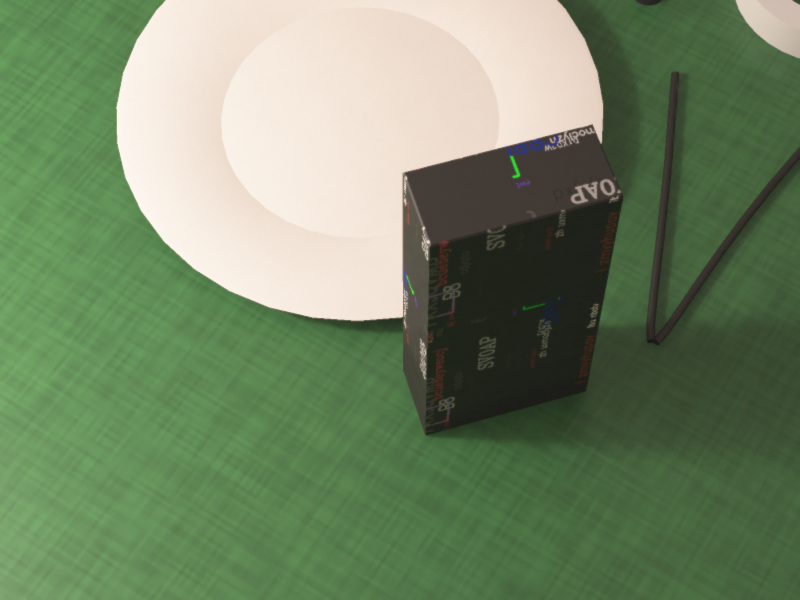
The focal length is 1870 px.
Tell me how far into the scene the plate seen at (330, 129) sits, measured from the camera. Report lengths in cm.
103.5 centimeters
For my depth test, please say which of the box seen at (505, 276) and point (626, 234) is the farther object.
point (626, 234)
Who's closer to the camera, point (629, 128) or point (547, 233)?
point (547, 233)
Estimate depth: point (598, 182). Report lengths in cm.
79.9 centimeters
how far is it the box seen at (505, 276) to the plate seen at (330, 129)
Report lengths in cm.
24.1 centimeters
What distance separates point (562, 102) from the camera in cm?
103.4 centimeters
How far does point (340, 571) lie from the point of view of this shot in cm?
91.4 centimeters
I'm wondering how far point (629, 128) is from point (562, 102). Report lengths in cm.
4.1 centimeters
